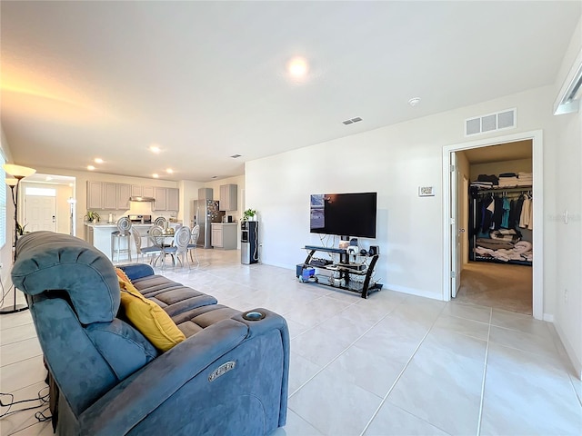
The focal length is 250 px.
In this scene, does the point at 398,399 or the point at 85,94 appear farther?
the point at 85,94

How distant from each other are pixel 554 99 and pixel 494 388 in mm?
2949

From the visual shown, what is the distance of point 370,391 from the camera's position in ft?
5.46

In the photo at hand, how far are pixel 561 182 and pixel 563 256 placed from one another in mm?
730

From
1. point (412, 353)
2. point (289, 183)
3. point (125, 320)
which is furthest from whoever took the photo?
point (289, 183)

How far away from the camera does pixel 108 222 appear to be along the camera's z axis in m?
7.85

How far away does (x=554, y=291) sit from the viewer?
8.80 feet

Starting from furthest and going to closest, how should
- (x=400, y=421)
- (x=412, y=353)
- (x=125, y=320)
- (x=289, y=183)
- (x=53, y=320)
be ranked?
1. (x=289, y=183)
2. (x=412, y=353)
3. (x=400, y=421)
4. (x=125, y=320)
5. (x=53, y=320)

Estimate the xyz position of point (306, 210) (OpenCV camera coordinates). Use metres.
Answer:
(0.32, -0.16, 5.04)

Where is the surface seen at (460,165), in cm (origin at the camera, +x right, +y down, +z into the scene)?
(299, -92, 441)

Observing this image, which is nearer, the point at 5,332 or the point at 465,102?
the point at 5,332

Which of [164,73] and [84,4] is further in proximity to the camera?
[164,73]

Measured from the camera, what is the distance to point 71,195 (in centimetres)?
983

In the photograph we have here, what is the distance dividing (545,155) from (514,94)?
31.4 inches

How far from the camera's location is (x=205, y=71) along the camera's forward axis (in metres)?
2.43

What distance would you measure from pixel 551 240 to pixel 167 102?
183 inches

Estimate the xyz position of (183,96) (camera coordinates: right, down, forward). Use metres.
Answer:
(-1.26, -1.42, 2.93)

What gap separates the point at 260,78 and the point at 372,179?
7.85 ft

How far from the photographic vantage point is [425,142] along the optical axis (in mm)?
3562

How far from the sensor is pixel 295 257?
529 cm

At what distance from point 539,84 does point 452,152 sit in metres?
1.01

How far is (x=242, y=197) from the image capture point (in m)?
8.70

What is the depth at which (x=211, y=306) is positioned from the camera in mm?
1945
